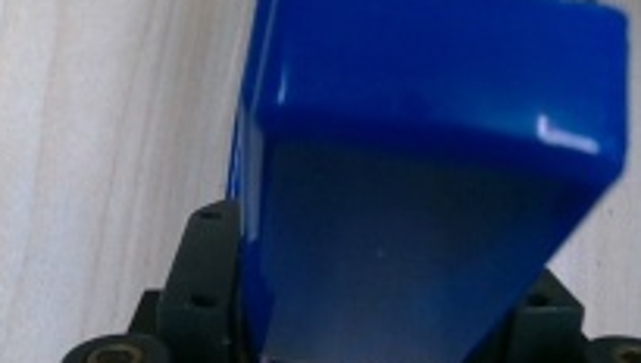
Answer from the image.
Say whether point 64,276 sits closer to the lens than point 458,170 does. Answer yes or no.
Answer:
No.
